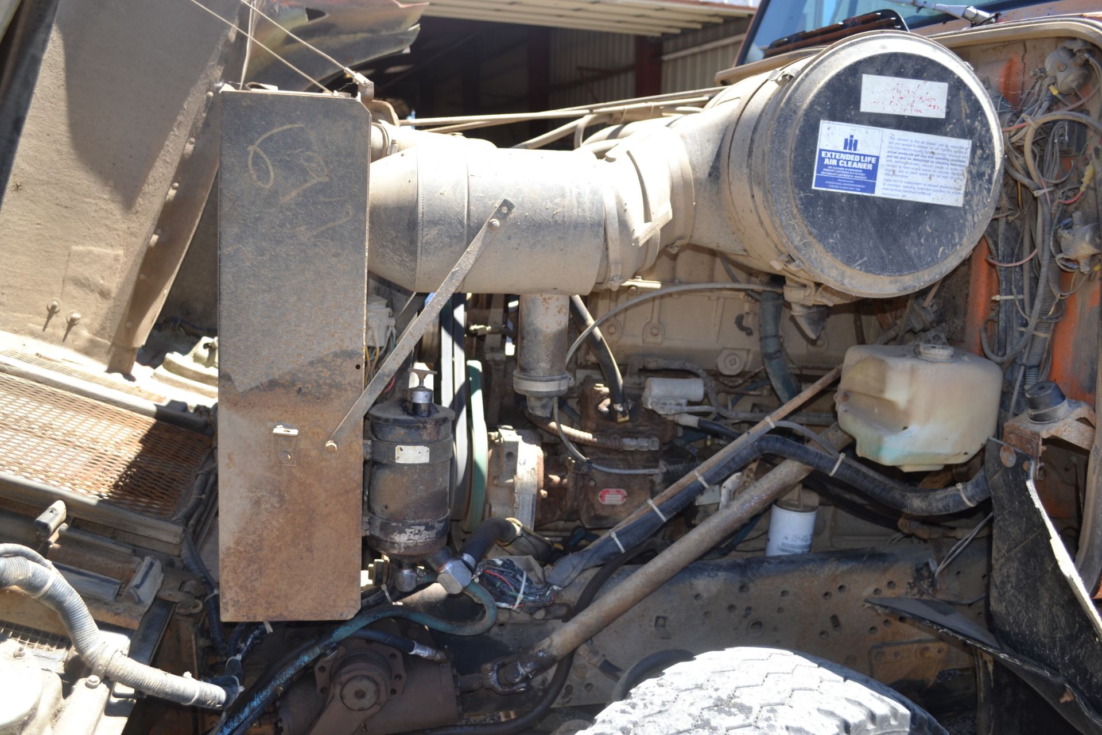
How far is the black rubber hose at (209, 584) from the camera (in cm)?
207.8
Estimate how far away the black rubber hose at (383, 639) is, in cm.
212.3
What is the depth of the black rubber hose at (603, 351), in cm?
243.9
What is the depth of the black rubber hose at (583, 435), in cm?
247.7
